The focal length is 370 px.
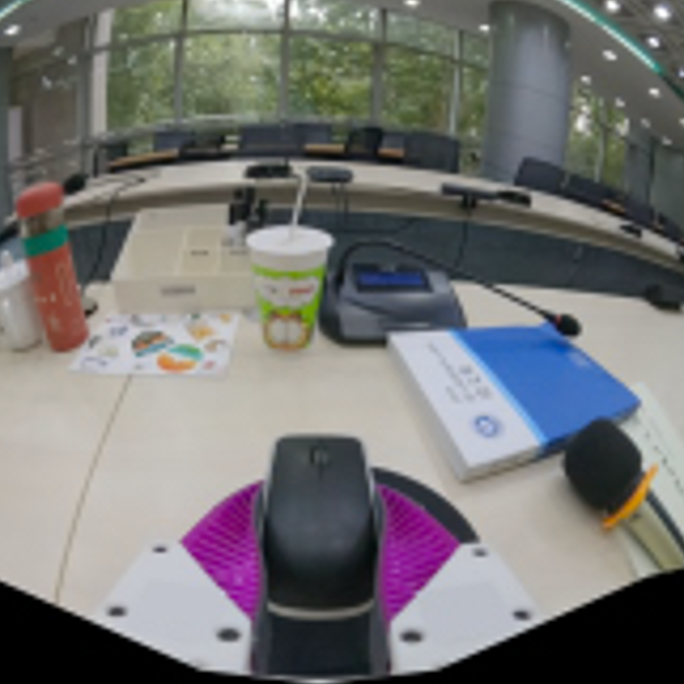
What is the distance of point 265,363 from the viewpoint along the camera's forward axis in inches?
16.63

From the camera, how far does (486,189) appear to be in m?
1.643

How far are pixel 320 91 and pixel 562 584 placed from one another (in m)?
5.500

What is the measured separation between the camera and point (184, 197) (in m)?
1.390

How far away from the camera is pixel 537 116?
117.08 inches

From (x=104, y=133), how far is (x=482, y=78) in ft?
18.806

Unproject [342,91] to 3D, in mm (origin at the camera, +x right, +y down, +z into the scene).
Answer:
(56, -3507, 4344)

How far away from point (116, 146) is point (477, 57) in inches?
210.27

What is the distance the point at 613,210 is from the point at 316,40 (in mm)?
4753

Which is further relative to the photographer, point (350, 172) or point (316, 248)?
point (350, 172)

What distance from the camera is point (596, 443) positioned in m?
0.260

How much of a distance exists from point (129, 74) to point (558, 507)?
229.60 inches

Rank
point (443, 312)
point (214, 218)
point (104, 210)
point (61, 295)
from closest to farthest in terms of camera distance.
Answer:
1. point (61, 295)
2. point (443, 312)
3. point (214, 218)
4. point (104, 210)

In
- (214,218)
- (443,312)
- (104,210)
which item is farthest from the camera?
(104,210)

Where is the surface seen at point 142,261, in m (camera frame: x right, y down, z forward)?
(-0.306, -0.127, 0.507)

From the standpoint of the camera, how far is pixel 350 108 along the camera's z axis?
4.517 metres

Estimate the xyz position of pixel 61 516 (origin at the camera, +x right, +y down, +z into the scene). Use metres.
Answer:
(-0.232, 0.146, 0.216)

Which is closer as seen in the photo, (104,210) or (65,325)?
(65,325)

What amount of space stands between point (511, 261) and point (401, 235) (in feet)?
2.803

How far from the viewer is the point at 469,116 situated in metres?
4.794

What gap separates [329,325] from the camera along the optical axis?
479 millimetres

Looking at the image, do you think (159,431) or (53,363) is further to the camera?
(53,363)

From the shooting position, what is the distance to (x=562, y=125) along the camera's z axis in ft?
9.834
